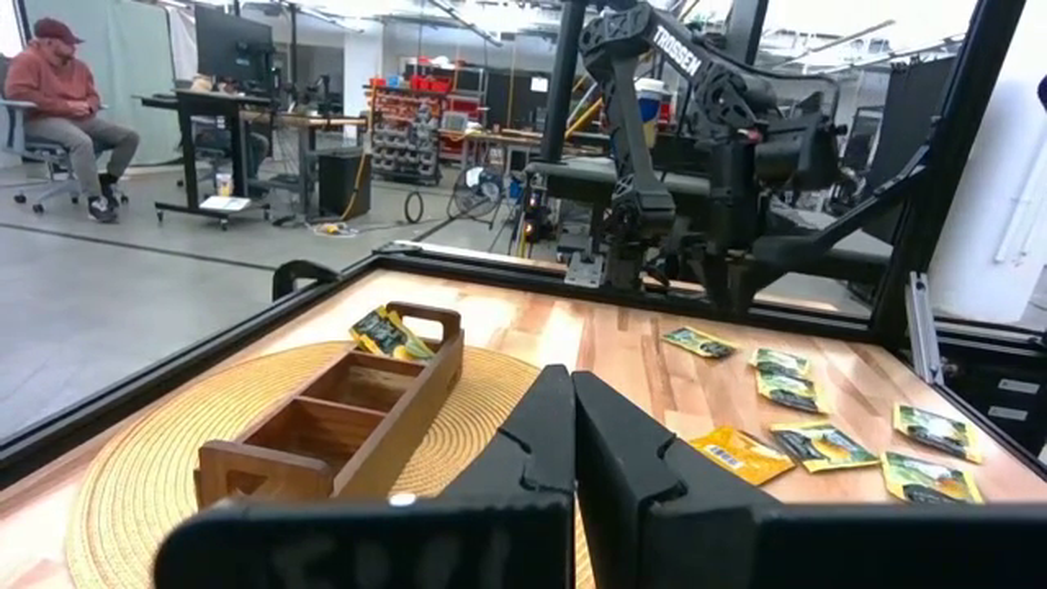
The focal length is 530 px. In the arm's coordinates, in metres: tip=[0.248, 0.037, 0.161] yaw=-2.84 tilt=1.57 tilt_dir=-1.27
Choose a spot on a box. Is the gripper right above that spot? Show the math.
Box: at (336, 429)
Going straight down, the gripper lands: below the picture
Offset right in the picture ≈ -0.125 m
Offset up in the picture ≈ 0.208 m
Picture right, in the arm's axes = (cos(yaw), sin(yaw)) = (cos(-2.84), sin(-2.84)) = (-0.955, -0.297)
Picture up, in the arm's axes = (-sin(yaw), cos(yaw)) = (0.297, -0.955)
Move = offset right * picture right + offset up * picture up = -0.125 * (-0.955, -0.297) + 0.208 * (0.297, -0.955) = (0.181, -0.162) m
New position = tip + move = (0.248, 0.037) + (0.181, -0.162) = (0.429, -0.125) m
Length of the move = sqrt(0.181^2 + (-0.162)^2) = 0.243 m
Lined up (within 0.02 m)? 0.243 >= 0.02, so no
